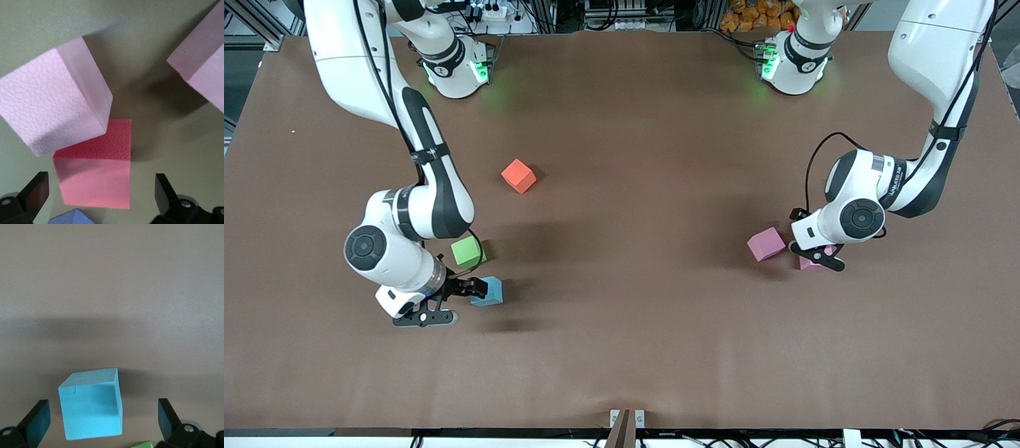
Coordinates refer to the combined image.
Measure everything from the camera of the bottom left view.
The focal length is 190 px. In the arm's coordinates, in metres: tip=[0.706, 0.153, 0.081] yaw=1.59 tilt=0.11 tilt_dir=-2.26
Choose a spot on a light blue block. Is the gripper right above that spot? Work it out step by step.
Light blue block: at (92, 402)
Spot straight below the gripper: (107, 392)
Gap right in the picture ≈ -0.015 m
Gap up in the picture ≈ -0.012 m
Picture right, in the arm's axes = (cos(yaw), sin(yaw)) = (cos(1.59), sin(1.59)) = (-0.019, 1.000)
Picture up, in the arm's axes = (-sin(yaw), cos(yaw)) = (-1.000, -0.019)
Move = gap right × picture right + gap up × picture up = -0.015 × (-0.019, 1.000) + (-0.012) × (-1.000, -0.019) = (0.012, -0.015) m
New position = tip + move = (0.706, 0.153) + (0.012, -0.015) = (0.718, 0.138) m
Length of the move = √(0.012² + (-0.015)²) = 0.019 m
Lined up (within 0.02 m)? 0.019 < 0.02, so yes
